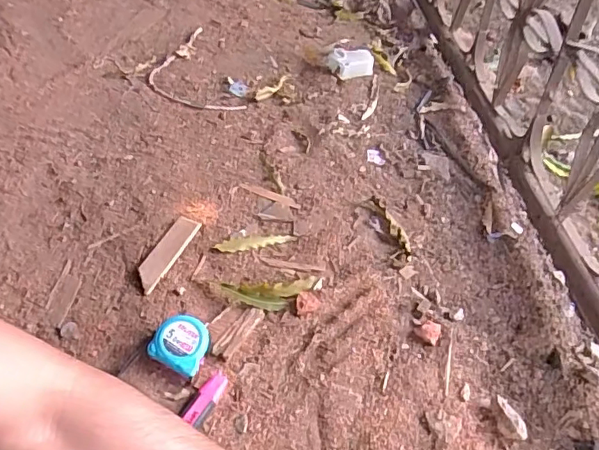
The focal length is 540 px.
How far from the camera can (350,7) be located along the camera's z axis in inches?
53.83

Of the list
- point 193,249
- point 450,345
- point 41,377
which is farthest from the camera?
point 193,249

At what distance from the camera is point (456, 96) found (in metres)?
1.123

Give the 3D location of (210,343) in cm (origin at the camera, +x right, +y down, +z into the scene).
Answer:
(-11.0, 14.6, 66.1)

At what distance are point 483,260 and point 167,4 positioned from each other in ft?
3.290

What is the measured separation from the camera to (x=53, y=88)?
40.89 inches

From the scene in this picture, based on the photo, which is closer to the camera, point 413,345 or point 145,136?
point 413,345

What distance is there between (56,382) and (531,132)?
0.773m

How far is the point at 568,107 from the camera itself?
1.236 meters

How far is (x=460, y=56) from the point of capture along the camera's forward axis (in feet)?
3.740

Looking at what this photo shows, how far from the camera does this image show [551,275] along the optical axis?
82.7cm

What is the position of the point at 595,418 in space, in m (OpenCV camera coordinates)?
(0.363, 0.237, 0.658)

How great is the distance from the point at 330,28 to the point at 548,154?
0.587 m

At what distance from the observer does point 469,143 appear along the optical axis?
1029 mm

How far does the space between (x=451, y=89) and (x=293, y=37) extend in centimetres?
38.5

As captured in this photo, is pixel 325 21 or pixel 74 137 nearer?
pixel 74 137

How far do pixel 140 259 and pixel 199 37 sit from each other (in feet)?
2.089

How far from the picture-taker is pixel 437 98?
1085mm

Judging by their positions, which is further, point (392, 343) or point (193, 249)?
point (193, 249)

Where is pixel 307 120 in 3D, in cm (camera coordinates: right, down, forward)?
(1.5, -19.9, 101.8)

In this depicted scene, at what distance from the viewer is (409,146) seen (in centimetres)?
97.5

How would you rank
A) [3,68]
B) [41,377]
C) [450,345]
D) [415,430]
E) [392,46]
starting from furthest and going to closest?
[392,46]
[3,68]
[450,345]
[415,430]
[41,377]

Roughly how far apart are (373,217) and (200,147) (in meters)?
0.329
